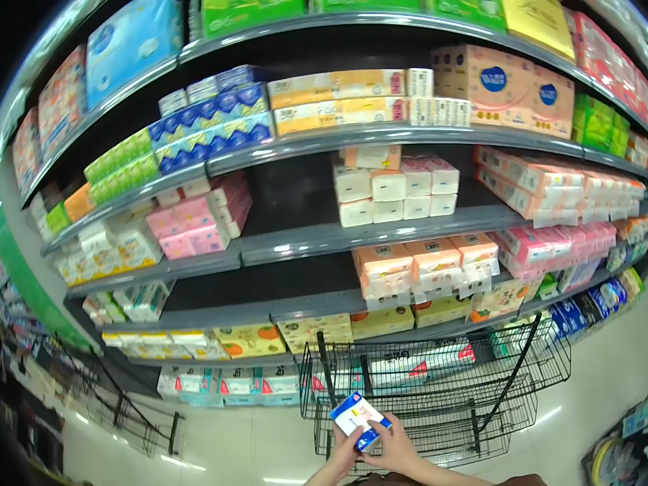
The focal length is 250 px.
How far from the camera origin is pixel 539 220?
1.951 feet

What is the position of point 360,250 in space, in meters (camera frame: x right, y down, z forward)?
(0.121, 0.024, 0.822)

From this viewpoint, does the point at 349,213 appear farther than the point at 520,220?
No

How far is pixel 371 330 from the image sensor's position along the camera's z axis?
1.071 meters

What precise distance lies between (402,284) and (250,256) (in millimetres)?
500

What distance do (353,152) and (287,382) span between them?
141.2 cm

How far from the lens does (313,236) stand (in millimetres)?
724

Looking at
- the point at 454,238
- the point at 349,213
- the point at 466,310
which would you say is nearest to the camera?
the point at 349,213

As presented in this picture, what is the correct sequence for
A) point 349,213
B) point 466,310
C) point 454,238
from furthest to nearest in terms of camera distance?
1. point 466,310
2. point 454,238
3. point 349,213

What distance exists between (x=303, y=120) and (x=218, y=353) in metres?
1.101

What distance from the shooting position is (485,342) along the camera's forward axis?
145.2cm

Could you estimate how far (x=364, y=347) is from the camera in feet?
4.686

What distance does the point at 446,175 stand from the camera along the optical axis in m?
0.631

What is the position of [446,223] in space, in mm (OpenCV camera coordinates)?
(404, -69, 754)

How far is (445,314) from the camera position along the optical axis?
1076 millimetres

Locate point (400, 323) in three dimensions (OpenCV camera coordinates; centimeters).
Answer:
(35.1, 37.1, 107.5)

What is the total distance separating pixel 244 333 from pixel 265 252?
529mm

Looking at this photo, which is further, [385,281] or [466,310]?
[466,310]

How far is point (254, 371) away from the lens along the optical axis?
1469 mm

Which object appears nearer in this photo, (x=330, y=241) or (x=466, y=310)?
(x=330, y=241)

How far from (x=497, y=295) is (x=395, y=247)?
0.690 m

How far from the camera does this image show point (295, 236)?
72.3 centimetres

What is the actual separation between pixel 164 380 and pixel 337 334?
1507 millimetres
